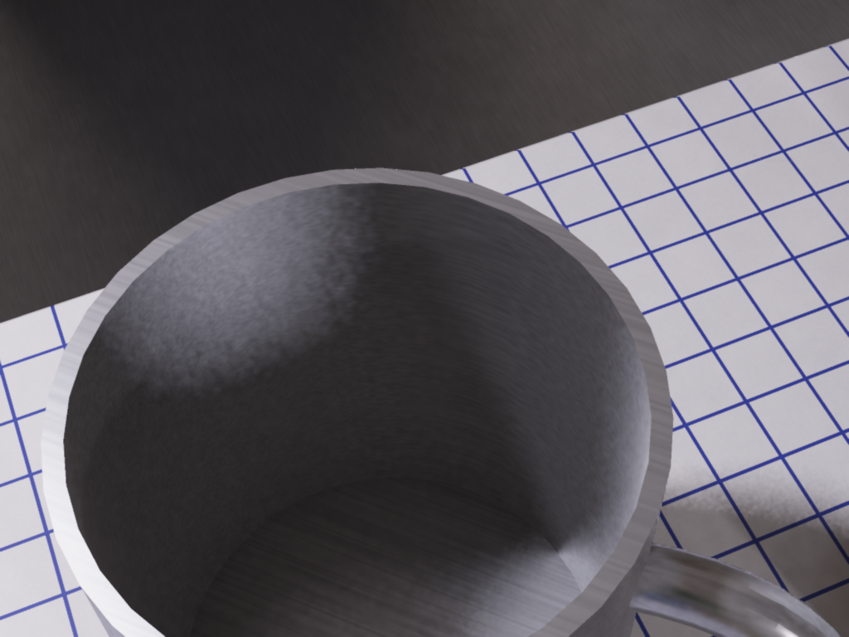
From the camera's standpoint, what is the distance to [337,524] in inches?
11.32

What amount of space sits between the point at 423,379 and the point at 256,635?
62mm

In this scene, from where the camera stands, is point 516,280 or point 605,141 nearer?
point 516,280

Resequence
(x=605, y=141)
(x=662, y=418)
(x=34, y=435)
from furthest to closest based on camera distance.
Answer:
(x=605, y=141)
(x=34, y=435)
(x=662, y=418)

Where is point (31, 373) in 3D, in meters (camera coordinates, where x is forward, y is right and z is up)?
(0.316, -0.089, -0.013)

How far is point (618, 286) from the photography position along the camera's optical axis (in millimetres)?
202

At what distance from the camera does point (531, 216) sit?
21.0cm

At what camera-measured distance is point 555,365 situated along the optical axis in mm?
232

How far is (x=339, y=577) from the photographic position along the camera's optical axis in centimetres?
28.1

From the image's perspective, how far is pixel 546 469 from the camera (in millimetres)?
262

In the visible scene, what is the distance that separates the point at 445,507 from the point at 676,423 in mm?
55

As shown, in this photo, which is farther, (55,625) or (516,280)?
(55,625)

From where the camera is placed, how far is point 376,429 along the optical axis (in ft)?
0.91

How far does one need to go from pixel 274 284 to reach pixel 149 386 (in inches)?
1.04

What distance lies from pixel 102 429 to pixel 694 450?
0.14 meters

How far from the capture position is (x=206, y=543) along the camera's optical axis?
10.66 inches

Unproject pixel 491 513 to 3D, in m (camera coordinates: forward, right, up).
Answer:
(0.288, 0.014, -0.040)

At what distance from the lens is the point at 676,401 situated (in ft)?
1.01

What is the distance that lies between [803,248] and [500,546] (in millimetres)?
108

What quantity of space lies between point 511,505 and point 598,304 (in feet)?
0.29

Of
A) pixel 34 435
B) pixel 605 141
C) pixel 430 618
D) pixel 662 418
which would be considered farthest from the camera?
pixel 605 141

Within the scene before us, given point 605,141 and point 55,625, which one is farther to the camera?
point 605,141

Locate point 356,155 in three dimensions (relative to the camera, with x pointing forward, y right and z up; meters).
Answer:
(1.302, -0.064, 0.153)
